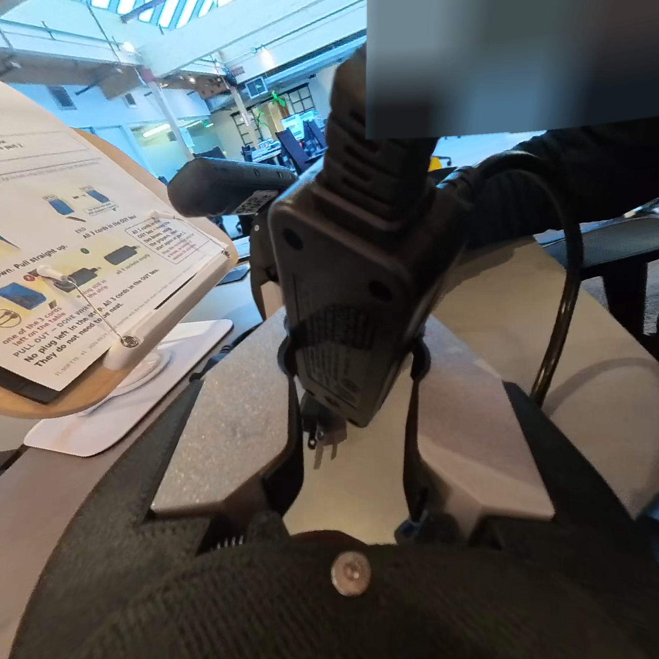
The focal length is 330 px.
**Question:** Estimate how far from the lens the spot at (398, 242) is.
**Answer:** Maybe 0.068 m.

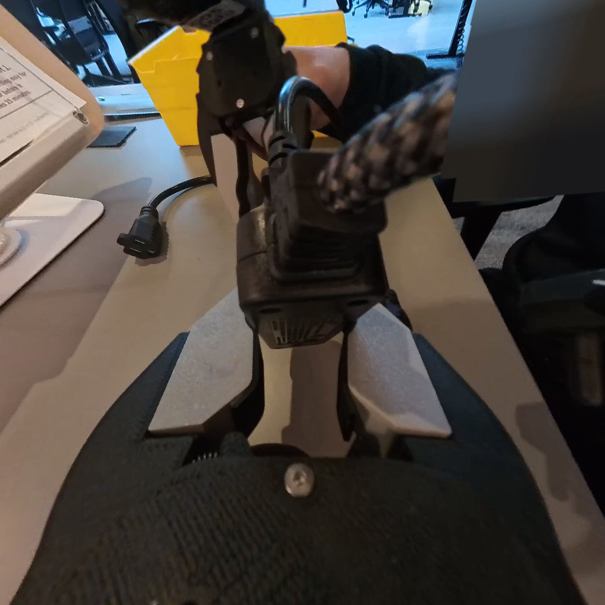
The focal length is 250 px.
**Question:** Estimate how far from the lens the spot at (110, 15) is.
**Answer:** Maybe 1.339 m.

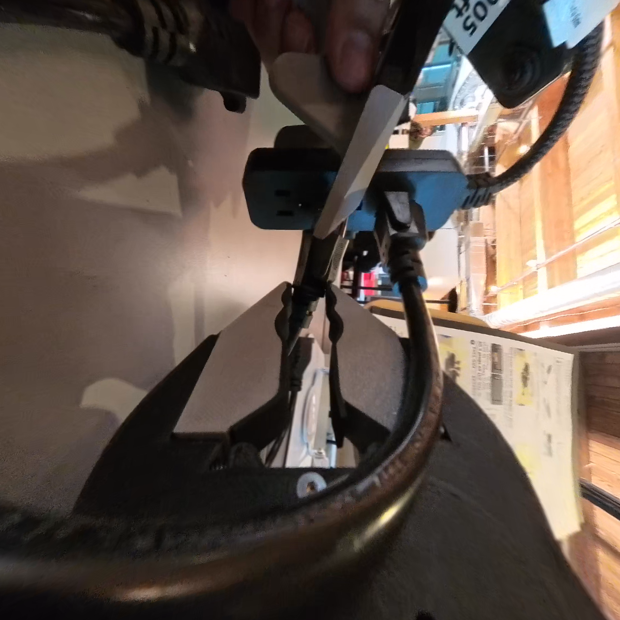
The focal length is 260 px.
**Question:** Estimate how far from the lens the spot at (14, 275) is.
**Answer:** Maybe 0.072 m.

